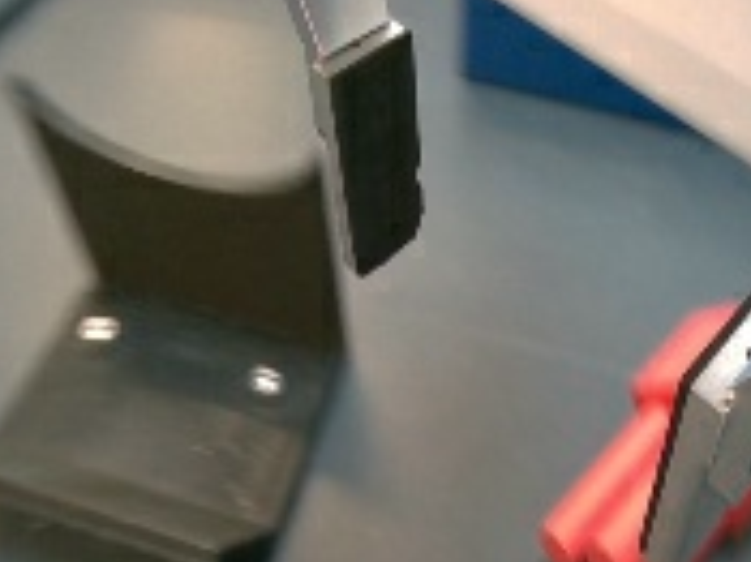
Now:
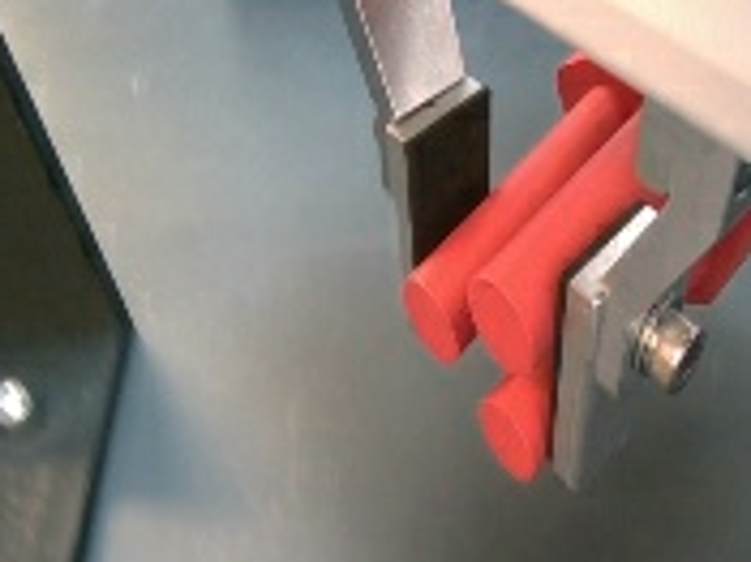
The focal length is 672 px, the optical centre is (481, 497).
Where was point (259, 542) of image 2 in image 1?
[406, 537]
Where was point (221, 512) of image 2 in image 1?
[384, 506]
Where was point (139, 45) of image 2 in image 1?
hidden
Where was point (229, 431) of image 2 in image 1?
[401, 450]
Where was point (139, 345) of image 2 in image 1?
[351, 365]
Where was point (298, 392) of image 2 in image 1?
[453, 439]
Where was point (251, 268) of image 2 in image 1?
[438, 334]
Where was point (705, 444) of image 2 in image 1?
out of view
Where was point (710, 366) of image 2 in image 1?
out of view
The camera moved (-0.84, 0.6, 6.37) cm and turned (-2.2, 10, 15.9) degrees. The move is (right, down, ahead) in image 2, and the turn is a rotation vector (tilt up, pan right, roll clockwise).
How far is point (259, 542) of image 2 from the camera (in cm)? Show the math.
Same point in image 1: (406, 537)
Lens distortion: small, but non-square pixels can throw off triangulation
Depth by eye ~ 17.7 cm
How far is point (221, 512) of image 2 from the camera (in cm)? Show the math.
Same point in image 1: (384, 506)
Lens distortion: small
Without the rotation = (384, 506) rotated by (2.2, -10, -15.9) degrees = (264, 524)
Shift in x = 264 - 221 = 43 px
Pixels from centre = 264 - 481 = -217 px
Depth = (focal length * move right - pixels from centre * move ahead) / shift = (672 * (-0.84) - (-217) * 6.37) / 43 = (-564.48 - (-1382.29)) / 43 = 817.81 / 43 = 19.0 cm
